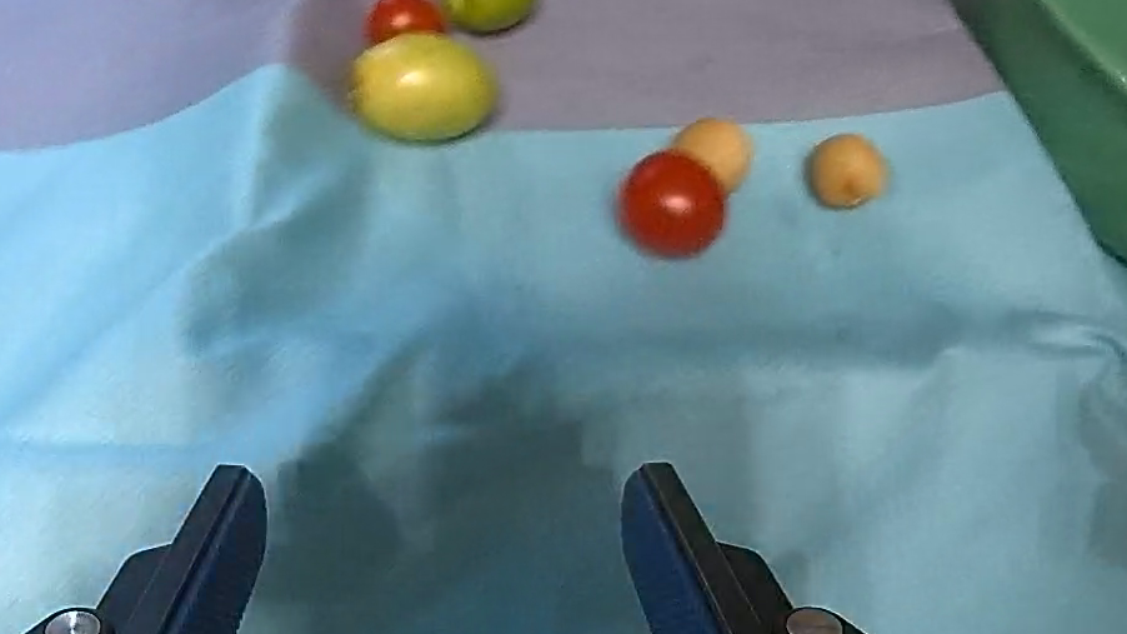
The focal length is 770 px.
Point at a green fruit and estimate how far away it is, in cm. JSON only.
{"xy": [417, 85], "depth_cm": 22.7}
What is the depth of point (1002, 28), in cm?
24.9
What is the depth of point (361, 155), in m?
0.234
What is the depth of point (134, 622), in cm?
7.6
